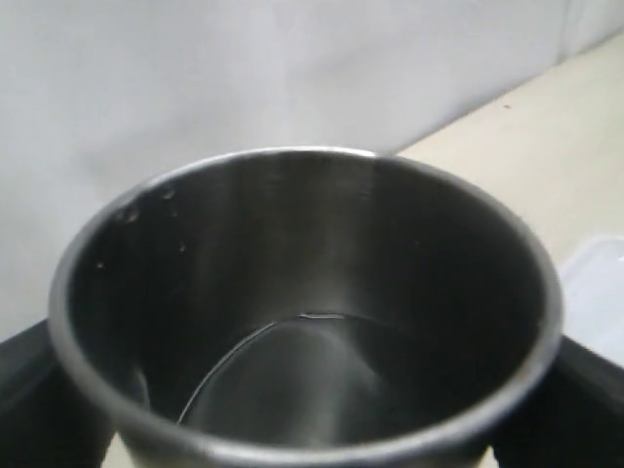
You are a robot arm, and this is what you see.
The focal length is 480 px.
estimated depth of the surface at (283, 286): 140 millimetres
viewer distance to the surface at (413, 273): 125 millimetres
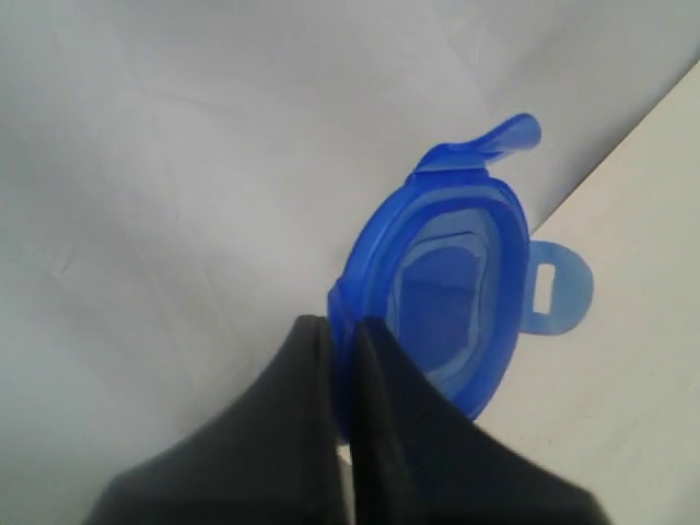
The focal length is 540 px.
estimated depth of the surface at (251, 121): 375 millimetres
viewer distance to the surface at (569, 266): 432 millimetres
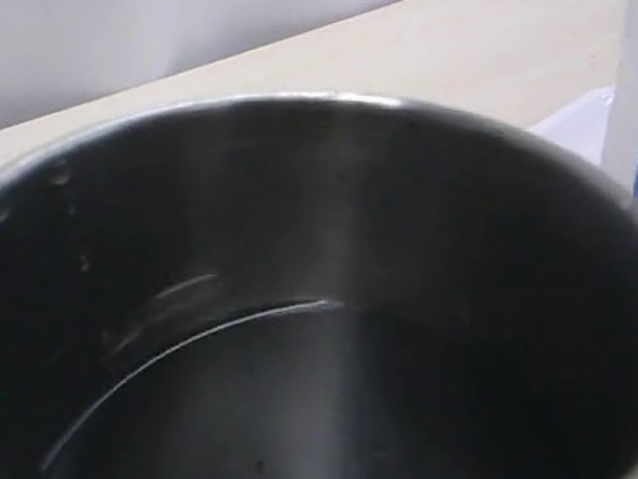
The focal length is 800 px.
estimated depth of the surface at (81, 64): 463 millimetres
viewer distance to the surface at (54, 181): 107 millimetres
